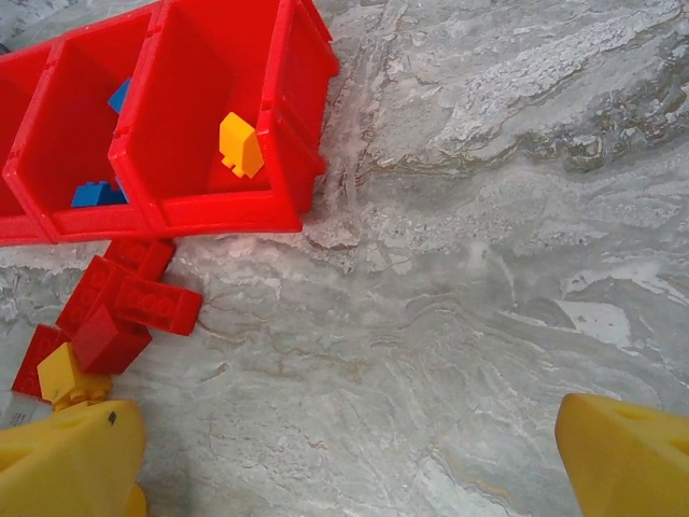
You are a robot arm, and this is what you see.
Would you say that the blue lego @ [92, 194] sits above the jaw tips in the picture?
Yes.
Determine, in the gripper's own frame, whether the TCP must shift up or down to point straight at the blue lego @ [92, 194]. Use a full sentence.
For pointing at the blue lego @ [92, 194], the required vertical shift in the gripper's frame is down.
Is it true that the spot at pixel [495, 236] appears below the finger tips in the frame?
No.
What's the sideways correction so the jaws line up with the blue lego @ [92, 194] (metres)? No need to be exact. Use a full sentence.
The left/right gap between the gripper fingers and the blue lego @ [92, 194] measures 0.21 metres to the left.
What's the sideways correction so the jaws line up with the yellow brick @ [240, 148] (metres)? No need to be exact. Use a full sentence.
The left/right gap between the gripper fingers and the yellow brick @ [240, 148] measures 0.08 metres to the left.
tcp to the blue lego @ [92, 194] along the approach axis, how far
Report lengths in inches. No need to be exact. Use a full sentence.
Along the tool axis, the blue lego @ [92, 194] sits beyond the tool tip by 11 inches.
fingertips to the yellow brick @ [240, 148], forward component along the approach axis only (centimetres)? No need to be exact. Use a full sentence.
Moving straight along its axis, the tool tip reaches the level of the yellow brick @ [240, 148] after 24 centimetres.
